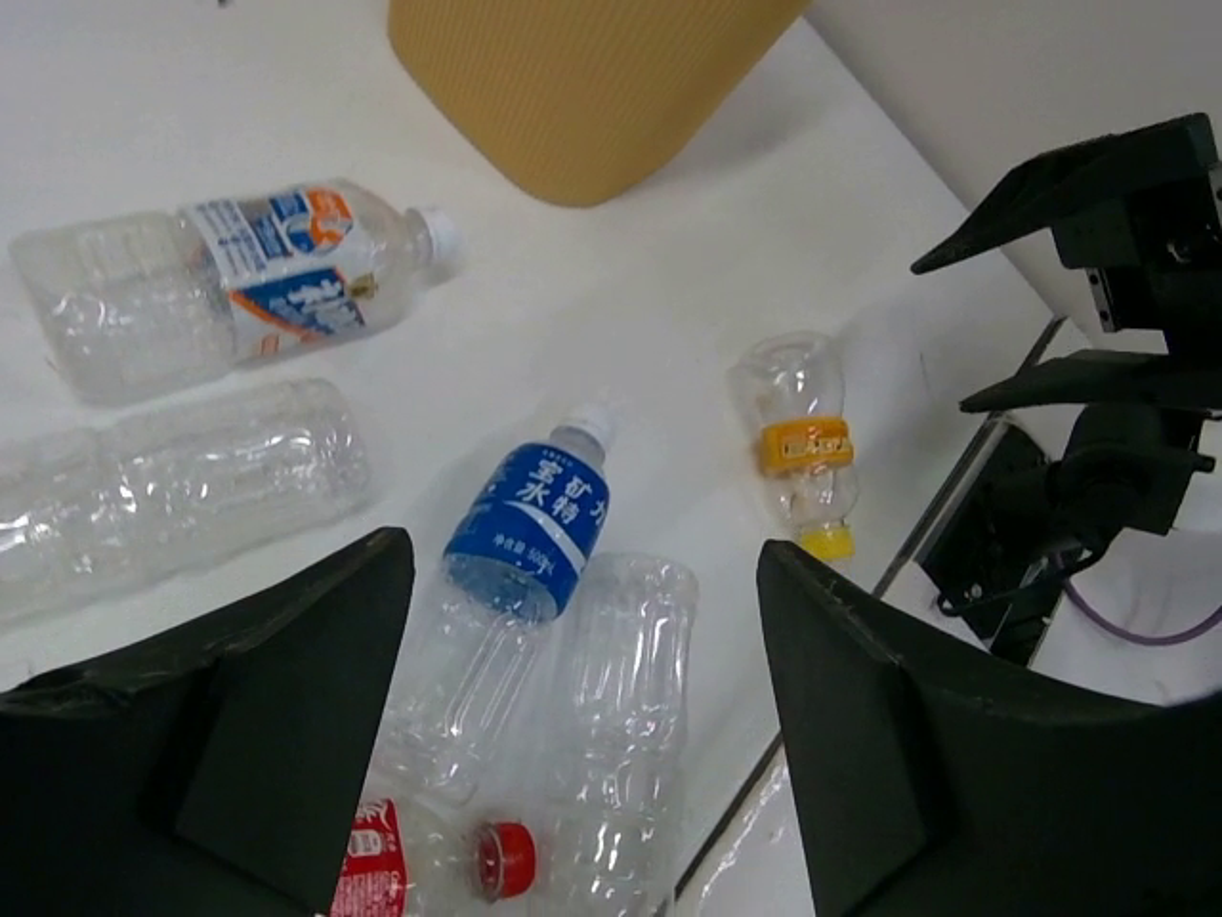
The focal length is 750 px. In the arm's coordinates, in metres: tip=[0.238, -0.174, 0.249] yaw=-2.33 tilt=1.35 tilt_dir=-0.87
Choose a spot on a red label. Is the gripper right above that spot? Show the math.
Red label: pixel (371, 889)
Spot straight below the gripper: (376, 701)
Gap right in the picture ≈ -0.001 m
Gap up in the picture ≈ -0.074 m
Picture right, in the arm's axes = (cos(yaw), sin(yaw)) = (cos(-2.33), sin(-2.33)) = (-0.688, -0.725)
Picture up, in the arm's axes = (-sin(yaw), cos(yaw)) = (0.725, -0.688)
Move = gap right × picture right + gap up × picture up = -0.001 × (-0.688, -0.725) + (-0.074) × (0.725, -0.688) = (-0.053, 0.052) m
New position = tip + move = (0.238, -0.174) + (-0.053, 0.052) = (0.185, -0.122) m
Distance to move = √((-0.053)² + 0.052²) = 0.074 m
Lined up (within 0.02 m)? 0.074 ≥ 0.02, so no
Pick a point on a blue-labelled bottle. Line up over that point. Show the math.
Blue-labelled bottle: pixel (516, 558)
Spot straight below the gripper: (376, 701)
Gap right in the picture ≈ 0.043 m
Gap up in the picture ≈ 0.056 m
Picture right, in the arm's axes = (cos(yaw), sin(yaw)) = (cos(-2.33), sin(-2.33)) = (-0.688, -0.725)
Picture up, in the arm's axes = (-sin(yaw), cos(yaw)) = (0.725, -0.688)
Move = gap right × picture right + gap up × picture up = 0.043 × (-0.688, -0.725) + 0.056 × (0.725, -0.688) = (0.011, -0.070) m
New position = tip + move = (0.238, -0.174) + (0.011, -0.070) = (0.249, -0.244) m
Distance to move = √(0.011² + (-0.070)²) = 0.071 m
Lined up already (within 0.02 m)? 0.071 ≥ 0.02, so no
